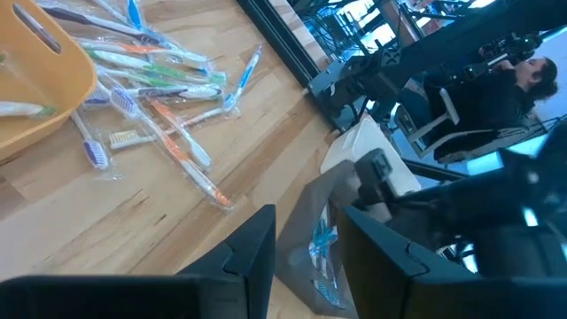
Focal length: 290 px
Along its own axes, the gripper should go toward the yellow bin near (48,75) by twenty-three centimetres to the left and four centimetres up.
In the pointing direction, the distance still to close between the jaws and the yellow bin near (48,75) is seventeen centimetres.
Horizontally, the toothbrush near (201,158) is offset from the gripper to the left.
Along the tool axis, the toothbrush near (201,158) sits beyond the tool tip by twenty-four centimetres.
